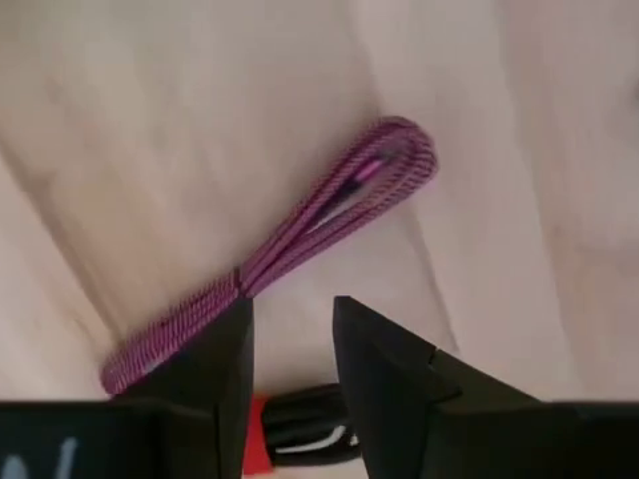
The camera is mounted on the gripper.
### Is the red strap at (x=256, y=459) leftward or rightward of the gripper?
left

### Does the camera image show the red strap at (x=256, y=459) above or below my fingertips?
below

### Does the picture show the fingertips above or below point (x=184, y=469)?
above

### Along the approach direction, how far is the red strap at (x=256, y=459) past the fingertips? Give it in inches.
1.7 inches

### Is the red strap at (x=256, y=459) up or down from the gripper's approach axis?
down

